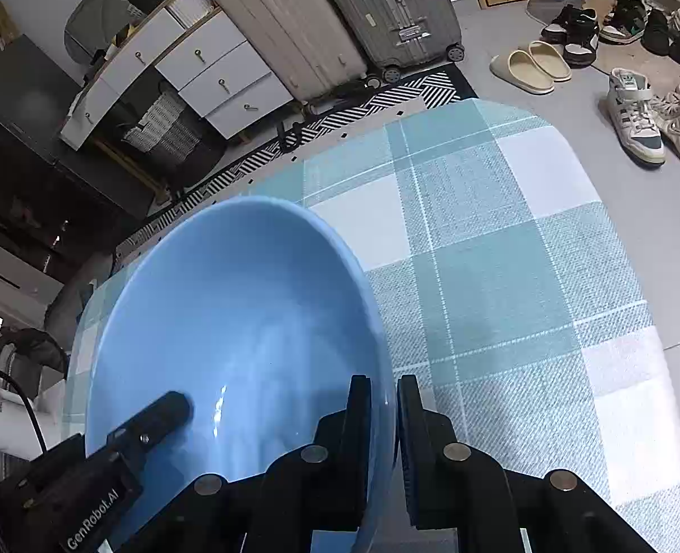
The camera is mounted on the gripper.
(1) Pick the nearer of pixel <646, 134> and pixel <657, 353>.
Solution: Pixel <657, 353>.
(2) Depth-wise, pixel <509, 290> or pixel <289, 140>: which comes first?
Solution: Pixel <509, 290>.
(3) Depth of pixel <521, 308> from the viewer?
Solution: 15.5 cm.
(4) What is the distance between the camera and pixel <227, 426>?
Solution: 17.8 cm.
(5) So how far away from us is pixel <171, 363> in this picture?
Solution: 17.6 cm.
